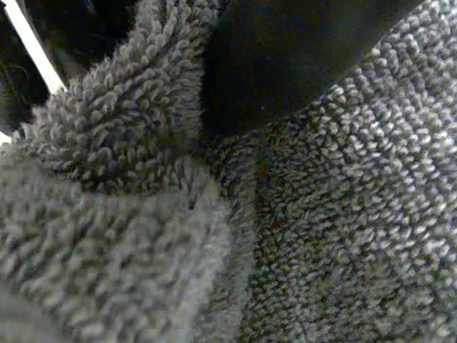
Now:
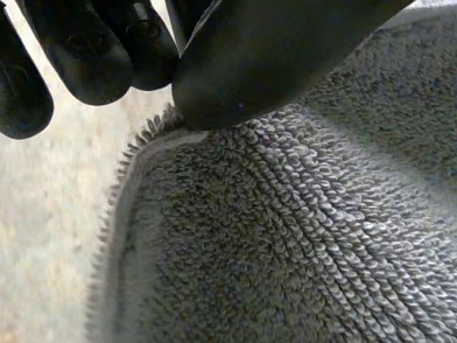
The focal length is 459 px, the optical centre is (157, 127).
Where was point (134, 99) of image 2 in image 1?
hidden
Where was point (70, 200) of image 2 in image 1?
out of view
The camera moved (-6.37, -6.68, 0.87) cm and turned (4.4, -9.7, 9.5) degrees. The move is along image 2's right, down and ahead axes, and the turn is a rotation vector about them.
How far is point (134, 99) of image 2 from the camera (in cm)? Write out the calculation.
Same point in image 1: hidden, so can't triangulate
Depth ≈ 71.7 cm
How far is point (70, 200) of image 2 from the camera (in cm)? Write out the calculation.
Same point in image 1: out of view, so can't triangulate
Depth ≈ 64.8 cm
